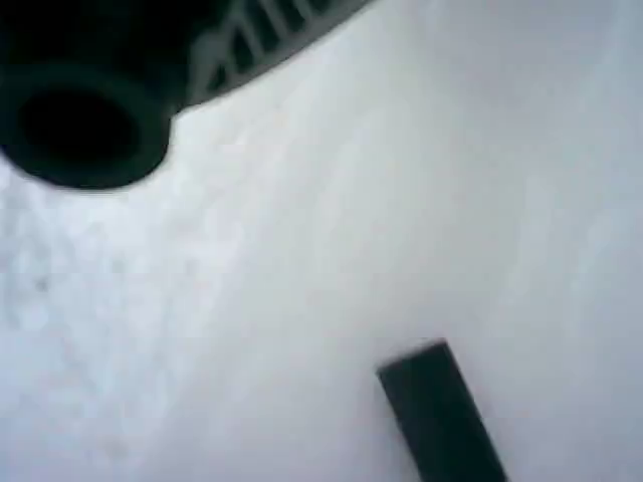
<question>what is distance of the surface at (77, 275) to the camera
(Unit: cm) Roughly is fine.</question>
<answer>26</answer>
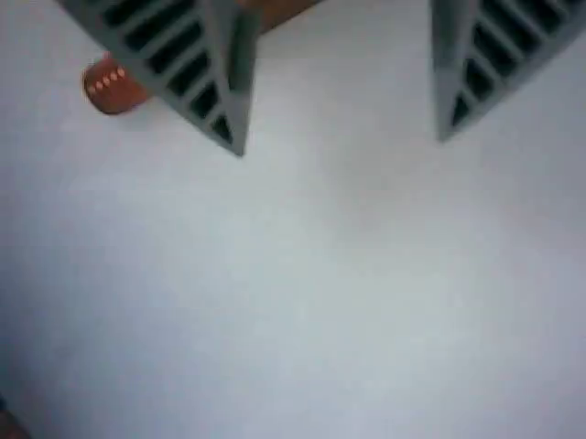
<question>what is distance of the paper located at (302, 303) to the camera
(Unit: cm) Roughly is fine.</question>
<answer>16</answer>
